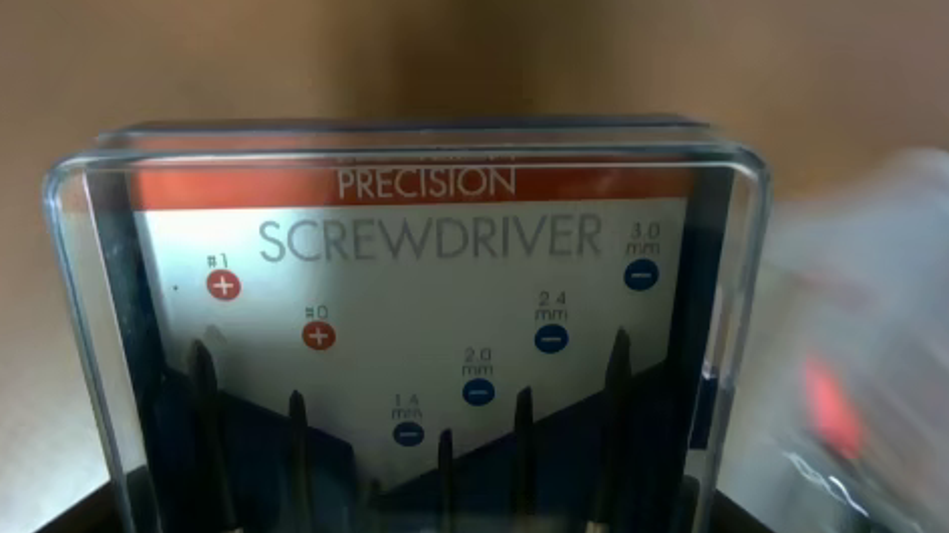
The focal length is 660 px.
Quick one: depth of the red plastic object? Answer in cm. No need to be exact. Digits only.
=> 34
